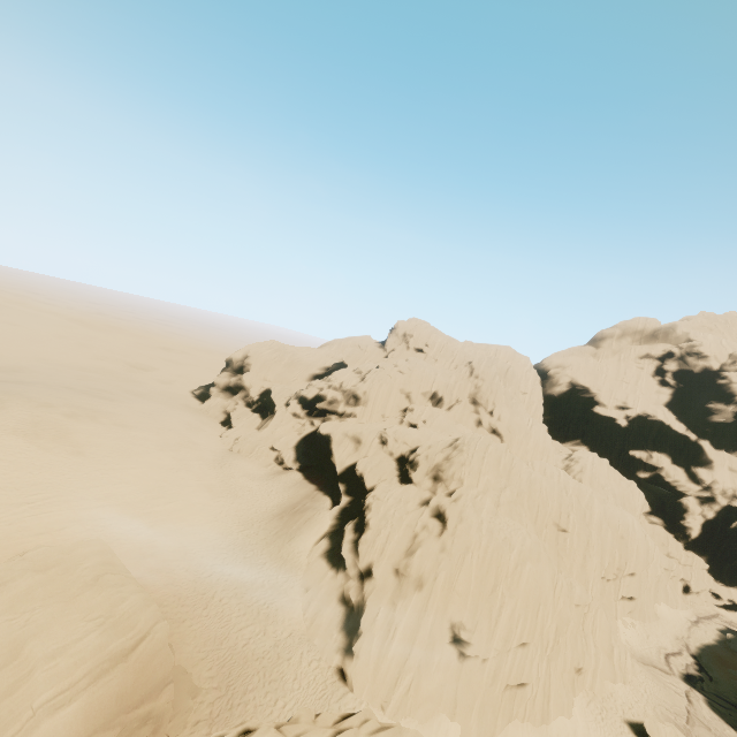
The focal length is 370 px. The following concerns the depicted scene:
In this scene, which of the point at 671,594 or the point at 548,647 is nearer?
the point at 548,647

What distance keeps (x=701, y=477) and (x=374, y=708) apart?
5786cm

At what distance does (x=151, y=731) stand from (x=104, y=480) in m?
19.8

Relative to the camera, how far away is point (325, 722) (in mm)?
10617

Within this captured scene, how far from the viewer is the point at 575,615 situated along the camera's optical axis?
3158 cm

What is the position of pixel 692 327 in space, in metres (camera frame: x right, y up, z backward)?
(64.77, 8.17, -73.62)

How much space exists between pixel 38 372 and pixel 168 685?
73854 millimetres

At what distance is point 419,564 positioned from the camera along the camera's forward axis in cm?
2612

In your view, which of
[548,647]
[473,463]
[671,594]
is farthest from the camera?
[671,594]

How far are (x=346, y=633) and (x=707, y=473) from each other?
5811 cm

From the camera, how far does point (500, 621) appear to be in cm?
2381

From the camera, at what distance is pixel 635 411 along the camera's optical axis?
2431 inches

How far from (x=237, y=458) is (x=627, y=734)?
44601 mm

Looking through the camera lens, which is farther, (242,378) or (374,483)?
(242,378)

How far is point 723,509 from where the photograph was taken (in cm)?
5094

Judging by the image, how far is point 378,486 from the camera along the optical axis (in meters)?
36.1

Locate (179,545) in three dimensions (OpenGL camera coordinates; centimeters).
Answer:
(-1469, -1371, -2858)

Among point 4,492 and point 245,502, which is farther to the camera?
point 245,502

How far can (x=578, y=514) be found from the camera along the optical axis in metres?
39.8

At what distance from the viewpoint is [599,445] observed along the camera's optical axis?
63.5m

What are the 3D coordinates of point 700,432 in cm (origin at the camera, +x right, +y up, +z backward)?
(5054, -972, -5606)

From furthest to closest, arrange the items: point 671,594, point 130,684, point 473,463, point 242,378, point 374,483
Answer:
point 242,378 > point 671,594 > point 374,483 > point 473,463 > point 130,684

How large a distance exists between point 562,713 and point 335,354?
61.9 metres
